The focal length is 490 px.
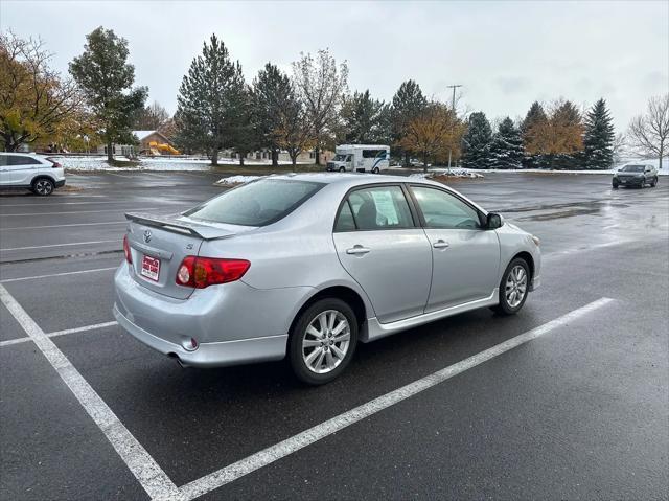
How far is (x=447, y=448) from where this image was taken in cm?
293

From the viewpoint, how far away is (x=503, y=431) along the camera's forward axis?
3125 mm

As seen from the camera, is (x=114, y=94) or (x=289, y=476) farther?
(x=114, y=94)

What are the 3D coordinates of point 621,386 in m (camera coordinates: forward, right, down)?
(3.80, 2.25, 1.06)

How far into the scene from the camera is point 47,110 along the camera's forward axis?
22.5 m

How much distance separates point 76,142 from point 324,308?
84.7 ft

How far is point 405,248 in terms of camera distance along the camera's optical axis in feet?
13.2

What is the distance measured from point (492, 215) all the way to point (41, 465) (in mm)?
4148

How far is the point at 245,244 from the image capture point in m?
3.22

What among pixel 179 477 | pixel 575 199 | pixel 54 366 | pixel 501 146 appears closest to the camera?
pixel 179 477

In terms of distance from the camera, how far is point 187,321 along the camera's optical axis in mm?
3107

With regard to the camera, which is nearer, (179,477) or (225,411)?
(179,477)

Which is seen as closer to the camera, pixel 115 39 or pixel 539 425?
pixel 539 425

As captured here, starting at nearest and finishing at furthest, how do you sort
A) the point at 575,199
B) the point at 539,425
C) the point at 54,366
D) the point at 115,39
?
the point at 539,425
the point at 54,366
the point at 575,199
the point at 115,39

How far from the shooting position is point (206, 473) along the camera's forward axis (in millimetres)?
2654

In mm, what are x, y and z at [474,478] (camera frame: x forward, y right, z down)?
(2656, 763, 1246)

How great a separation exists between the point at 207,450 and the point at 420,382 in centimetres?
171

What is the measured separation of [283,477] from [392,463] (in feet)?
2.04

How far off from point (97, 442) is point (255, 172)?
4273 centimetres

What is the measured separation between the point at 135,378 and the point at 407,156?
6727 cm

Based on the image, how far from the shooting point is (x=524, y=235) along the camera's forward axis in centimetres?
529

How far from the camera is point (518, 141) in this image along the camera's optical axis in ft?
217

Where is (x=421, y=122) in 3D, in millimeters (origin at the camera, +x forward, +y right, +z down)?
(45562, 8189, -11965)
